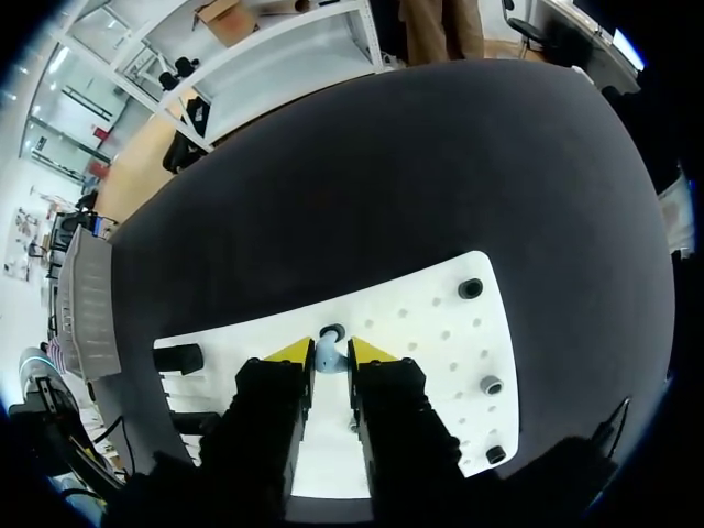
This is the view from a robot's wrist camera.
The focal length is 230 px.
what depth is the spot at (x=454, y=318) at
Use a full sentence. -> The spot at (x=454, y=318) is at a depth of 11.6 centimeters.
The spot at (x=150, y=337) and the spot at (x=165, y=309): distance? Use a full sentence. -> The spot at (x=150, y=337) and the spot at (x=165, y=309) sit about 5.1 centimeters from each other.
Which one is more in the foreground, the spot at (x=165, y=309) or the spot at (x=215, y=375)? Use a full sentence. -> Between the spot at (x=165, y=309) and the spot at (x=215, y=375), the lens is nearest to the spot at (x=215, y=375).
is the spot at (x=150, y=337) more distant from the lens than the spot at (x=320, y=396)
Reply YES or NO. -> YES
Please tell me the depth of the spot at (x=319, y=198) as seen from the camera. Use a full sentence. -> The spot at (x=319, y=198) sits 15.9 centimeters from the camera.
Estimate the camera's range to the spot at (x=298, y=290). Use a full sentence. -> The spot at (x=298, y=290) is at a depth of 14.9 centimeters.
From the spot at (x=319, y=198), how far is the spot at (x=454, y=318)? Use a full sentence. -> The spot at (x=319, y=198) and the spot at (x=454, y=318) are 11.7 centimeters apart.
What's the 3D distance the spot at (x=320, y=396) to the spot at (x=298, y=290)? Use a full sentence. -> Taking depth into account, the spot at (x=320, y=396) and the spot at (x=298, y=290) are 7.0 centimeters apart.
